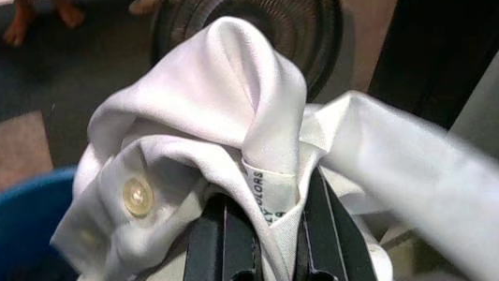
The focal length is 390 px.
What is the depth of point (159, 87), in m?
0.109
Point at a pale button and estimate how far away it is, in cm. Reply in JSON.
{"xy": [138, 197], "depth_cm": 10.6}
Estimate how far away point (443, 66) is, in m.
0.513
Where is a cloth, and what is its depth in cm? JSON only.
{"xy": [219, 120], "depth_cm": 9.2}
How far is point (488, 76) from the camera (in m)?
0.480
